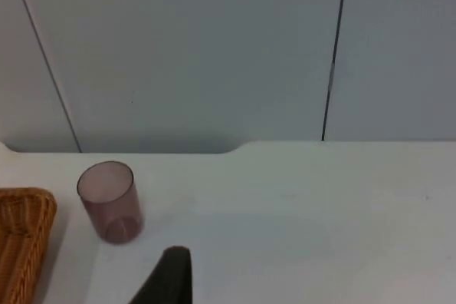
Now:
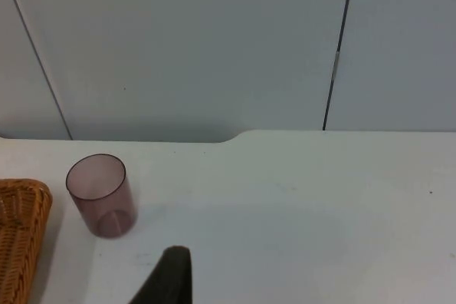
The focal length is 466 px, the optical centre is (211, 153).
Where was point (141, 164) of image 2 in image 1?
[146, 174]
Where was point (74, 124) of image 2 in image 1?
[84, 137]
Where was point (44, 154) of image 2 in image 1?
[52, 166]
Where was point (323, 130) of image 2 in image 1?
[322, 140]
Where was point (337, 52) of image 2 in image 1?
[334, 63]
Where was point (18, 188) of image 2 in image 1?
[26, 196]
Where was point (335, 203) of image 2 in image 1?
[335, 209]
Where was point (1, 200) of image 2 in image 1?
[9, 208]
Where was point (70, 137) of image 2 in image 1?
[80, 150]
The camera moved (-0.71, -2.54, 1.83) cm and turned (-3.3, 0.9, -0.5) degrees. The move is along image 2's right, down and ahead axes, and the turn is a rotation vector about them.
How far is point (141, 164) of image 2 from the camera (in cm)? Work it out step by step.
Same point in image 1: (146, 174)
Lens distortion: small
Without the rotation = (146, 174) rotated by (3.3, -0.9, 0.5) degrees = (139, 147)
Disparity in y = 147 - 164 = -17 px
Pixels from centre = 147 - 153 = -6 px
Depth = (focal length * move down - pixels from centre * move ahead) / disparity = (466 * (-2.54) - (-6) * 1.83) / (-17) = (-1183.64 - (-10.98)) / (-17) = -1172.66 / (-17) = 69.0 cm
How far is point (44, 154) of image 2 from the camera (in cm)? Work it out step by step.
Same point in image 1: (52, 166)
Lens distortion: small
Without the rotation = (52, 166) rotated by (3.3, -0.9, 0.5) degrees = (44, 138)
Disparity in y = 138 - 154 = -16 px
Pixels from centre = 138 - 153 = -15 px
Depth = (focal length * move down - pixels from centre * move ahead) / disparity = (466 * (-2.54) - (-15) * 1.83) / (-16) = (-1183.64 - (-27.45)) / (-16) = -1156.19 / (-16) = 72.3 cm
